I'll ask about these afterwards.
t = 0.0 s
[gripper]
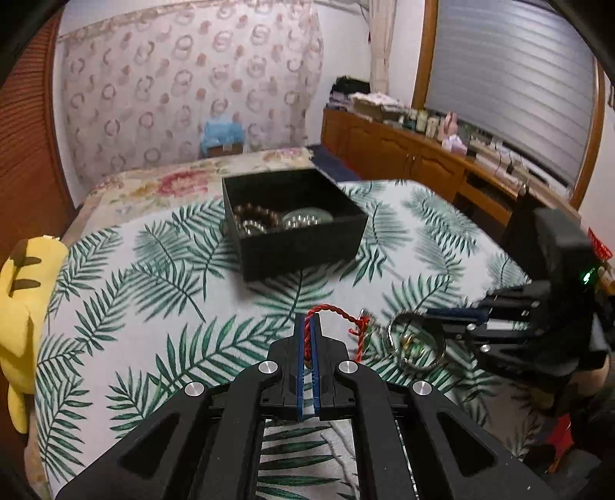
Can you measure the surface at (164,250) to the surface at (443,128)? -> about 174 centimeters
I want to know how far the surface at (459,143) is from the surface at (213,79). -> about 188 centimeters
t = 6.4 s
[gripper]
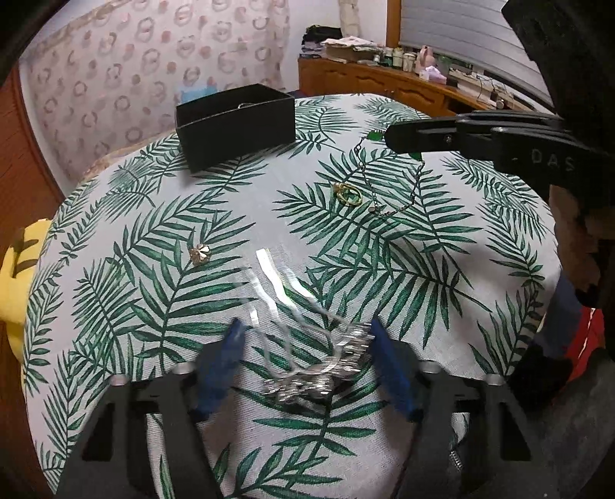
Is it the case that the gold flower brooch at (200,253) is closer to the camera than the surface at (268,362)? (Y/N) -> N
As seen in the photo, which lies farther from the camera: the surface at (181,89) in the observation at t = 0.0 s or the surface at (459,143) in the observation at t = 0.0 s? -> the surface at (181,89) in the observation at t = 0.0 s
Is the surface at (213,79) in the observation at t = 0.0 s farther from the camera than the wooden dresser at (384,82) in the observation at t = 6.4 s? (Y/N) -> Y
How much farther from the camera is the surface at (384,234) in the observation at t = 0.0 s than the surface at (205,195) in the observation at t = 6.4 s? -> 11 centimeters
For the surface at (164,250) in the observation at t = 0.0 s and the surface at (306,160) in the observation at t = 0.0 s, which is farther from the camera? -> the surface at (306,160) in the observation at t = 0.0 s
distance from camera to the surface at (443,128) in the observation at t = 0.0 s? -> about 124 centimeters
